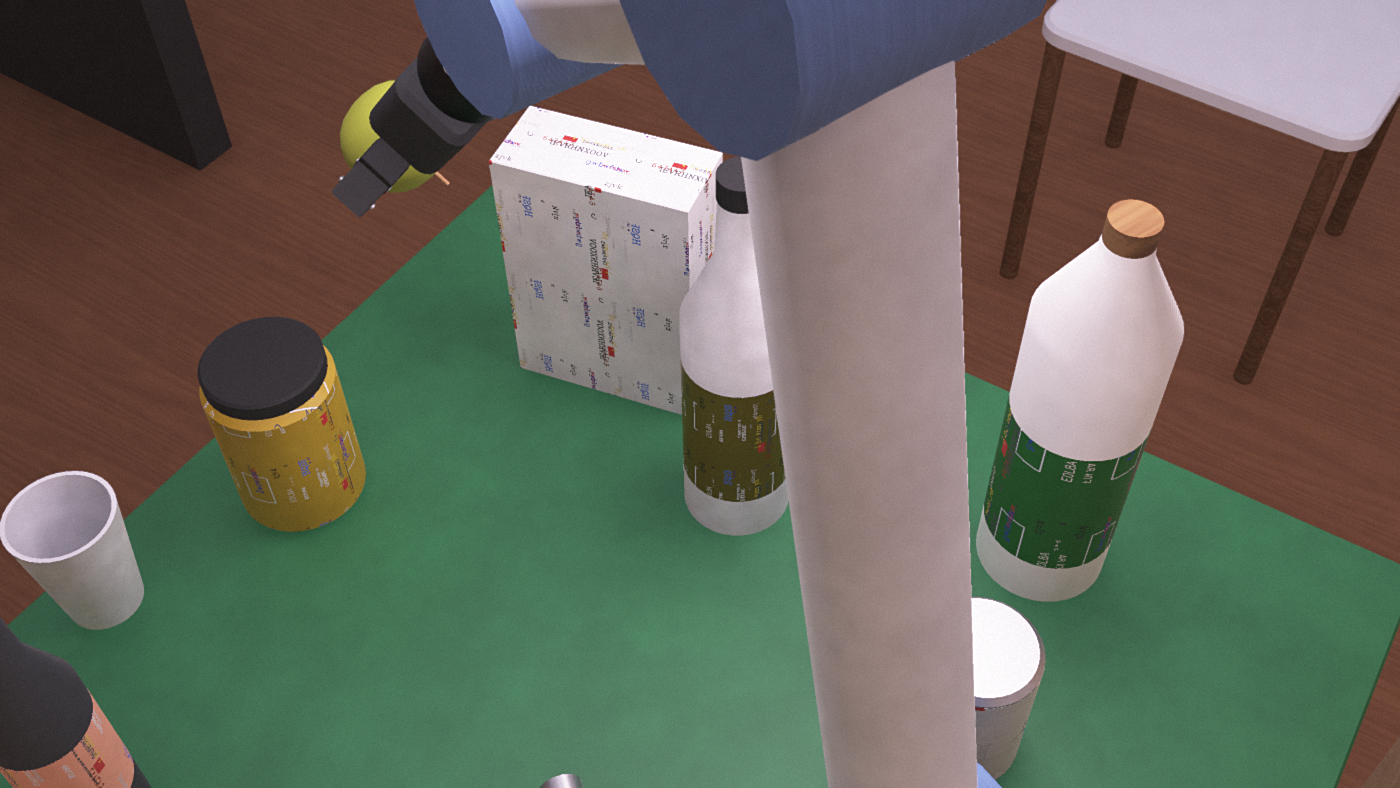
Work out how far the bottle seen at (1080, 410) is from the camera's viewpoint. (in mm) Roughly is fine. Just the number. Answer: 842
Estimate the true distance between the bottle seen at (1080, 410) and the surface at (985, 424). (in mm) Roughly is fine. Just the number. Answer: 252
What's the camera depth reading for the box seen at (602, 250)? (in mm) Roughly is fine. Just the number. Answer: 999
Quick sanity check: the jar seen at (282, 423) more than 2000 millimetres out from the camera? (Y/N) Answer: N.
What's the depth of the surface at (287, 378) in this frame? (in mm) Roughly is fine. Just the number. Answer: 946
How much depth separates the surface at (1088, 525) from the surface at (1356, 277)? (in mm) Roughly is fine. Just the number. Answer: 1323
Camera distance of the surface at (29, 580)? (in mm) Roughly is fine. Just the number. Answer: 1907
